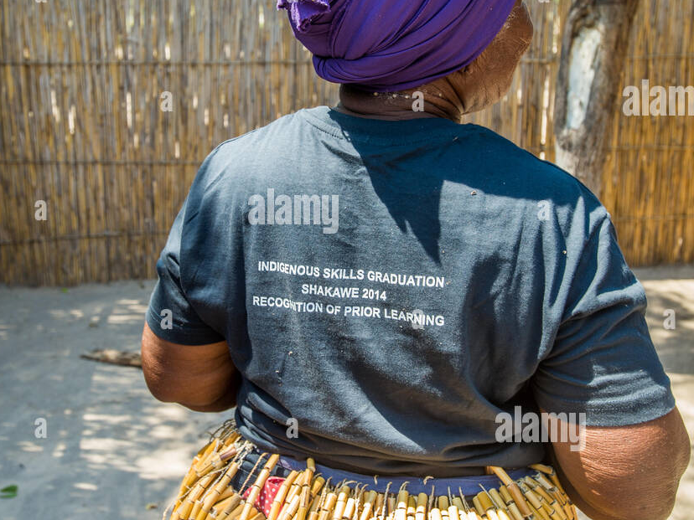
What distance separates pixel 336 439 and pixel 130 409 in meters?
3.25

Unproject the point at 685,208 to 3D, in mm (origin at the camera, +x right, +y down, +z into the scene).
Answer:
(2438, -371, 6259)

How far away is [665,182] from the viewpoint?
6204mm

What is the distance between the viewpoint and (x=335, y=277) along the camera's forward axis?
3.88 feet

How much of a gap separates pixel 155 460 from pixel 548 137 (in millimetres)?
3690

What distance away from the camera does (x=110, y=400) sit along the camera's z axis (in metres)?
4.34

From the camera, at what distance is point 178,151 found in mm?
5765

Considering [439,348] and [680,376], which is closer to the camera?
[439,348]

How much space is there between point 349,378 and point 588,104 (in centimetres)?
376

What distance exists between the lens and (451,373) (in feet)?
3.80

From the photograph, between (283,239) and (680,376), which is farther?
(680,376)

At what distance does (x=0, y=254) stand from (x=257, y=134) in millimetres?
4996

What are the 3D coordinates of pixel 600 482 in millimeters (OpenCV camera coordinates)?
(357, 315, 1219)

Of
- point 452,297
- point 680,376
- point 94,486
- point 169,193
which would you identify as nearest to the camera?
point 452,297

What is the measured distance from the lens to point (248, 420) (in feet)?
4.57

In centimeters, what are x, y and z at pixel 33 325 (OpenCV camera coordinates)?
(-199, 42, 524)

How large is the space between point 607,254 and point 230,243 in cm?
52

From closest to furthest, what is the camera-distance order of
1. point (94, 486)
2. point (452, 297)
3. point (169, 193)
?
1. point (452, 297)
2. point (94, 486)
3. point (169, 193)

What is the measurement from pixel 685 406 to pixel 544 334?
11.7ft

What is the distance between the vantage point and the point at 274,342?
1.24 metres

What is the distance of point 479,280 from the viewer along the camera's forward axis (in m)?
1.12

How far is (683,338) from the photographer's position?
16.8ft

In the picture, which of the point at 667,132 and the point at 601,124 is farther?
the point at 667,132
